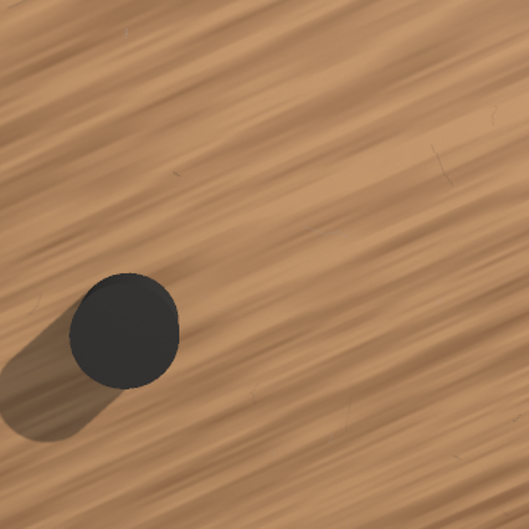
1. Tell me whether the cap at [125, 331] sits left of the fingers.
Yes
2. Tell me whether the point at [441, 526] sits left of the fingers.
No
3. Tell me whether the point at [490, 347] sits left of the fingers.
No
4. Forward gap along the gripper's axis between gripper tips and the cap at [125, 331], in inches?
2.2 in
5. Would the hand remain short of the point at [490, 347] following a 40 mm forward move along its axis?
Yes
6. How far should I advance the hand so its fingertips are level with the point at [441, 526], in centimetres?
6.6 cm
